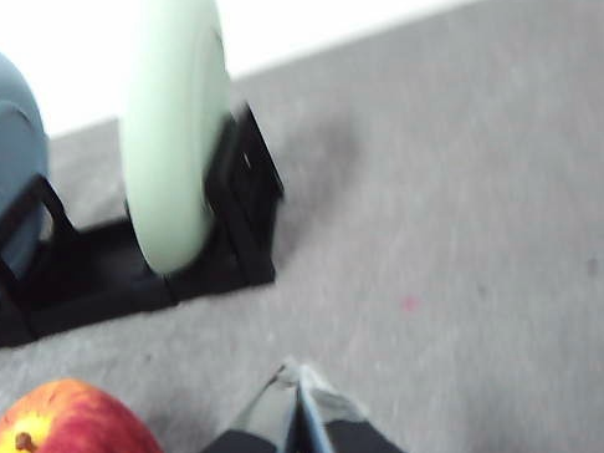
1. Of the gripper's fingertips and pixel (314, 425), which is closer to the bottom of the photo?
pixel (314, 425)
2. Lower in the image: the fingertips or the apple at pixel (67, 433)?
the apple at pixel (67, 433)
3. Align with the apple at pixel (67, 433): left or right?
left
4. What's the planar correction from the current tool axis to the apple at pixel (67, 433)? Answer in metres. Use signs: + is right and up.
[-0.089, -0.064]
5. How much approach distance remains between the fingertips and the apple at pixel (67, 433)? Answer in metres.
0.063
